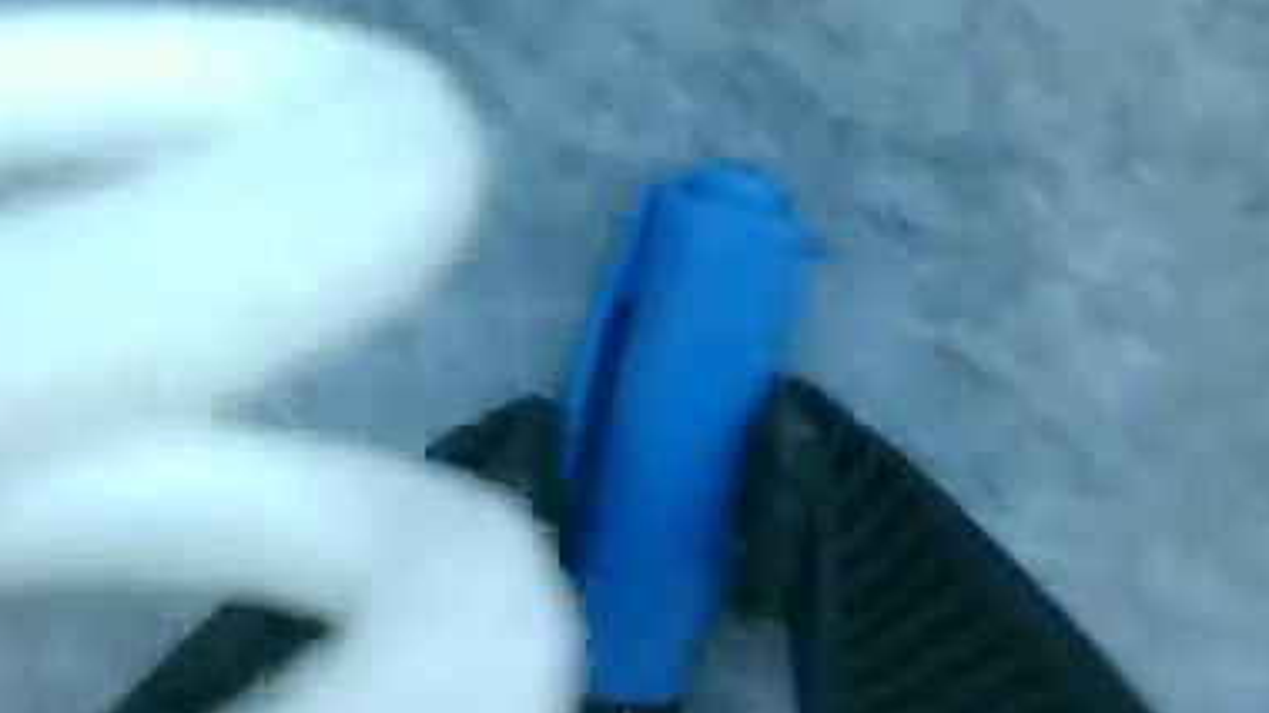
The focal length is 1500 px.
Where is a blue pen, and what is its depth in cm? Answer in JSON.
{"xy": [681, 356], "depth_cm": 11.2}
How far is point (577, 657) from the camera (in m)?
0.115
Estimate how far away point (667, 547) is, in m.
0.113
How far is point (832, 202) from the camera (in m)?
0.119
